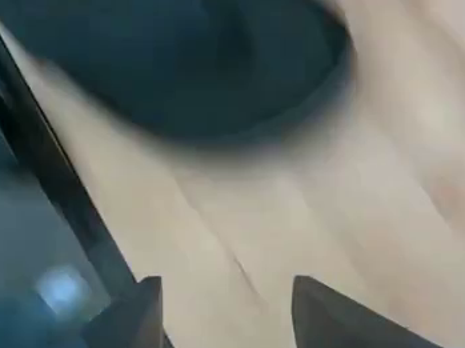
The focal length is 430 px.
To grasp the flip-flop seen at x=168, y=54, the jaws have to slide left.
To point right at the flip-flop seen at x=168, y=54, the image-frame shift for the gripper is up.
Moving straight along its axis, the tool tip reaches the level of the flip-flop seen at x=168, y=54 after 13.2 centimetres.
